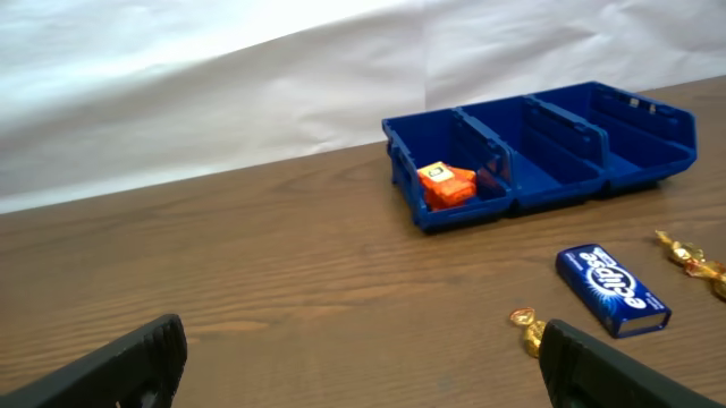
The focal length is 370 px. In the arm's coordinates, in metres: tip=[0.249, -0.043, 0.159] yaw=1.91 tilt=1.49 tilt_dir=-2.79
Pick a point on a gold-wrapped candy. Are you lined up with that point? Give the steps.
Gold-wrapped candy: at (686, 255)
Going straight down, the gripper lands: below the image
Offset right in the image ≈ 0.253 m
Offset up in the image ≈ 0.197 m
Image right, in the arm's axes = (cos(yaw), sin(yaw)) = (cos(1.91), sin(1.91)) = (-0.333, 0.943)
Image up, in the arm's axes = (-sin(yaw), cos(yaw)) = (-0.943, -0.333)
Move = offset right · image right + offset up · image up = 0.253 · (-0.333, 0.943) + 0.197 · (-0.943, -0.333) = (-0.270, 0.173) m
Goal = tip + move = (0.249, -0.043) + (-0.270, 0.173) = (-0.021, 0.130) m
Length of the move = √((-0.270)² + 0.173²) = 0.321 m
Lined up (within 0.02 m)? 0.321 ≥ 0.02, so no
